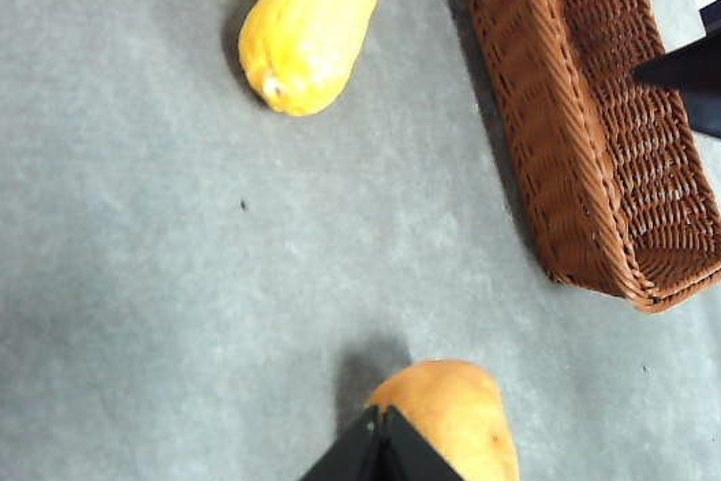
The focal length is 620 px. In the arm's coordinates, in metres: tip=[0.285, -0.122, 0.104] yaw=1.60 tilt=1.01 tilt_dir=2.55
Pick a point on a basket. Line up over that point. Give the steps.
Basket: at (556, 103)
Going straight down, the gripper lands at: (183, 473)
Error right in the picture ≈ 0.180 m
Error up in the picture ≈ 0.219 m
Picture right, in the arm's axes = (cos(yaw), sin(yaw)) = (cos(1.60), sin(1.60)) = (-0.029, 1.000)
Picture up, in the arm's axes = (-sin(yaw), cos(yaw)) = (-1.000, -0.029)
Move = error right × picture right + error up × picture up = 0.180 × (-0.029, 1.000) + 0.219 × (-1.000, -0.029) = (-0.224, 0.174) m
New position = tip + move = (0.285, -0.122) + (-0.224, 0.174) = (0.061, 0.052) m
Distance to move = √((-0.224)² + 0.174²) = 0.284 m
Already lined up (within 0.02 m)? 0.284 ≥ 0.02, so no
